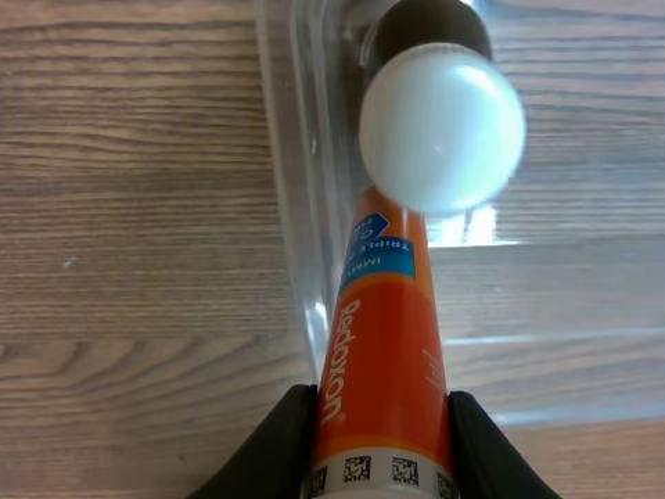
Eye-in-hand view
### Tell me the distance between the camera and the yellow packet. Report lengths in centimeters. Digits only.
not in frame

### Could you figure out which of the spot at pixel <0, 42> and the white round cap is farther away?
spot at pixel <0, 42>

